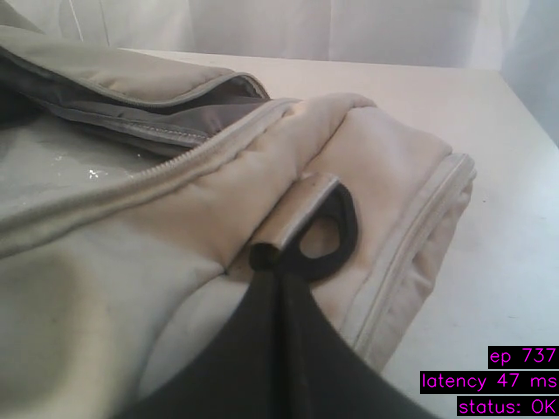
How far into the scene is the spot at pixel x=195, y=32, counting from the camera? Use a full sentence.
In camera coordinates, the spot at pixel x=195, y=32 has a depth of 77.6 cm.

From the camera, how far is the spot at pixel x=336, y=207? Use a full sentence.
From the viewpoint of this photo, the spot at pixel x=336, y=207 is 15.7 cm away.

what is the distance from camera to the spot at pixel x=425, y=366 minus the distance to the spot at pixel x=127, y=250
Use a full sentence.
Relative to the camera, the spot at pixel x=425, y=366 is deeper than the spot at pixel x=127, y=250 by 14.5 cm.

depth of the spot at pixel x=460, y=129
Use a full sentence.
The camera sees the spot at pixel x=460, y=129 at a depth of 50.9 cm.

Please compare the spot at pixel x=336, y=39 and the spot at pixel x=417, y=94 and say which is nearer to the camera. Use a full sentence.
Looking at the spot at pixel x=336, y=39 and the spot at pixel x=417, y=94, what sits nearer the lens is the spot at pixel x=417, y=94.

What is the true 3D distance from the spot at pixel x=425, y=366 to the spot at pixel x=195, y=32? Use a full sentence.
A straight line from the spot at pixel x=425, y=366 to the spot at pixel x=195, y=32 would be 68.7 cm long.

